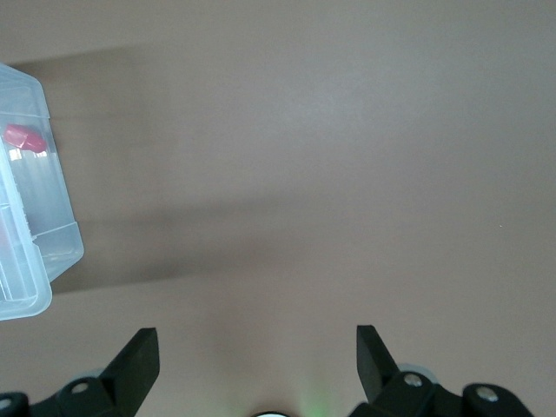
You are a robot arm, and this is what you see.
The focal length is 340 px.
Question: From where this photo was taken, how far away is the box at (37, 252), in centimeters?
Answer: 46.6 centimeters

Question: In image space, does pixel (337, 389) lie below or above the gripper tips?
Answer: below

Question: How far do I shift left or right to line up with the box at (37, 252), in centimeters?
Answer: 32.6 centimeters left

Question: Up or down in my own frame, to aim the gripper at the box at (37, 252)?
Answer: down

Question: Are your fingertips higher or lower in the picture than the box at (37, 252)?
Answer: lower

